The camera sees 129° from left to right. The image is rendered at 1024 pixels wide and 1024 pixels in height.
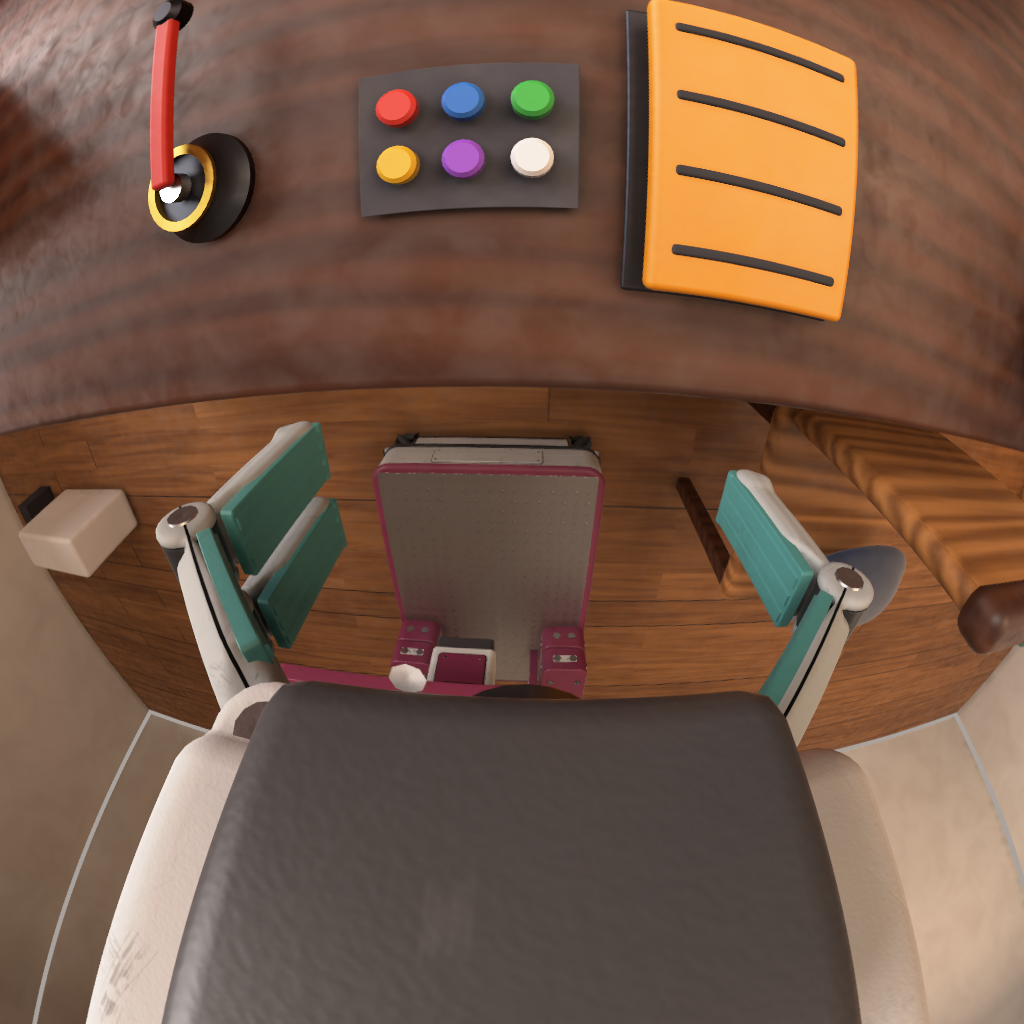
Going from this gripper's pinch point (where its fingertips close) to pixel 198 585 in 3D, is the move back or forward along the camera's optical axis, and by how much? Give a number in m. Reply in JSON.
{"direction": "back", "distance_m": 0.068}

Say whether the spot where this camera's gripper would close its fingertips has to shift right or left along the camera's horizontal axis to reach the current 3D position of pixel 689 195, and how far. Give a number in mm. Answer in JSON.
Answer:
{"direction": "right", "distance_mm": 107}

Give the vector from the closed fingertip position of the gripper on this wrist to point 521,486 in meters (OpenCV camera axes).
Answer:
(0.016, -0.050, 0.873)

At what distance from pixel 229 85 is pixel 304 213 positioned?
0.500ft

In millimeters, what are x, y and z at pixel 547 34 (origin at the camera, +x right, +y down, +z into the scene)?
(25, -332, 190)

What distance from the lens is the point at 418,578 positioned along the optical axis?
1.177 meters

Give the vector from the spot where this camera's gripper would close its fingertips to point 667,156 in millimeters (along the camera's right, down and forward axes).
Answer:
(92, -214, 78)

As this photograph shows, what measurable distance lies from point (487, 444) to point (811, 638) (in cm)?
102.5

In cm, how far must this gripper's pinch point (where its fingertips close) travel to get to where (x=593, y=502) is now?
90.6

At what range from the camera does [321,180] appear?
25.6 cm

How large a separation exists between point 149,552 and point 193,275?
1.844 m

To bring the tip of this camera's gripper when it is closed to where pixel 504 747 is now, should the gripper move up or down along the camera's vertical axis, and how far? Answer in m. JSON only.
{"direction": "down", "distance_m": 0.018}

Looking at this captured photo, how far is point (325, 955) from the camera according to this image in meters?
0.011

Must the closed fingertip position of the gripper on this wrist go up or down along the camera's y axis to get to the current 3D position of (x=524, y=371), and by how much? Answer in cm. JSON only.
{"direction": "up", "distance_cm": 10.2}

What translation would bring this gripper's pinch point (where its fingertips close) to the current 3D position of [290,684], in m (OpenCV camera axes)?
(-0.018, 0.017, -0.109)

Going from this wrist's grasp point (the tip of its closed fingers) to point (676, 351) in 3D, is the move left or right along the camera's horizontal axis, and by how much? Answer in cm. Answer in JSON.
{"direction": "right", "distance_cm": 12.4}

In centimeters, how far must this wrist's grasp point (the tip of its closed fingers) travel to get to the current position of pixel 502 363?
23.3

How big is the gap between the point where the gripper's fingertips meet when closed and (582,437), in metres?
1.053

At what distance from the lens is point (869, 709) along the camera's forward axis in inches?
80.86

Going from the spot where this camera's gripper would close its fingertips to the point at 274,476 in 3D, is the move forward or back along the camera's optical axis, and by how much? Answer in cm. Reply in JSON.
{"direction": "back", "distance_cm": 3.3}
